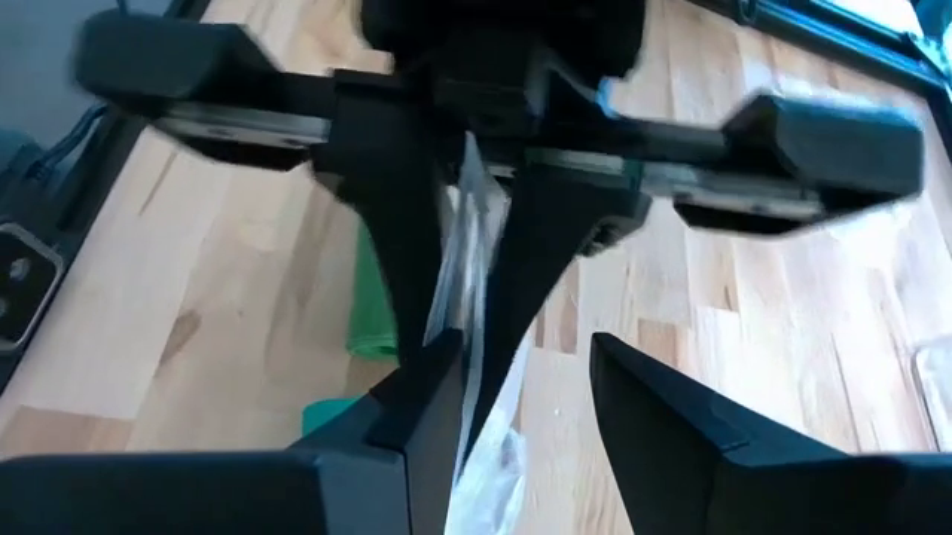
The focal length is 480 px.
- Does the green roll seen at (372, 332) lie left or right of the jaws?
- Left.
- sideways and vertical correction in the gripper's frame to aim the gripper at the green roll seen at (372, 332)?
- 2.6in left, 2.2in down.
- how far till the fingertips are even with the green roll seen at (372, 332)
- Around 4.4in.
